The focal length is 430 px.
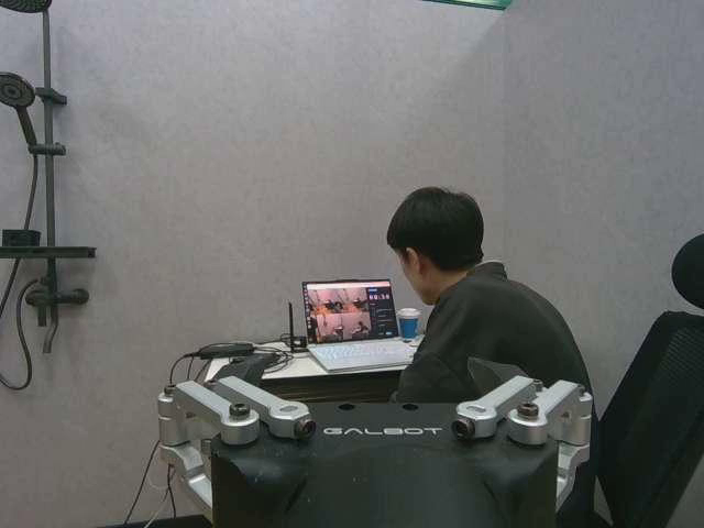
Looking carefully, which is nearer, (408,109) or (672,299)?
(672,299)

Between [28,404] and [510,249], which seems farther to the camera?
[510,249]

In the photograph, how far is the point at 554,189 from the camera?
159.9cm

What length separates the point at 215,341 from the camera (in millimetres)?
1684

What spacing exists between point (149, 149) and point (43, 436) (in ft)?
3.71

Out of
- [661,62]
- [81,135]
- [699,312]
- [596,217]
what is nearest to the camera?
[699,312]

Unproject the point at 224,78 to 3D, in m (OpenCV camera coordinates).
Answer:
(-0.474, -0.732, 1.667)

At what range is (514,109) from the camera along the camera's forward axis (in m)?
1.84

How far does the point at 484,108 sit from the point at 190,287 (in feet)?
4.79

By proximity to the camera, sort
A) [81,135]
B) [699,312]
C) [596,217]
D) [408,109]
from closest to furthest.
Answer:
[699,312] → [596,217] → [81,135] → [408,109]

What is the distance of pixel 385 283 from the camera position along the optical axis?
1634 mm

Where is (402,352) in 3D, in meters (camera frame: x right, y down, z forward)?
(0.183, 0.286, 1.431)

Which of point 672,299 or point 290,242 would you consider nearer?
point 672,299

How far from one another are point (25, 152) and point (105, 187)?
0.938 ft

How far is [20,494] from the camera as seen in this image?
1.55 meters

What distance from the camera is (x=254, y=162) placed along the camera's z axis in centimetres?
169.9

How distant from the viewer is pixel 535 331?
77.1cm

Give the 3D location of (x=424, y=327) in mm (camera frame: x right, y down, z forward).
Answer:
(329, 260, 1838)

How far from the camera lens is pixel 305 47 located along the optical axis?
1728 mm

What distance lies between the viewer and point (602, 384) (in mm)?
1381

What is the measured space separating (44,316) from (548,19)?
2117 mm

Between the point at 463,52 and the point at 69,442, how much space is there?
223.1 cm

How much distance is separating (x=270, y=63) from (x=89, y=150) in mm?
757
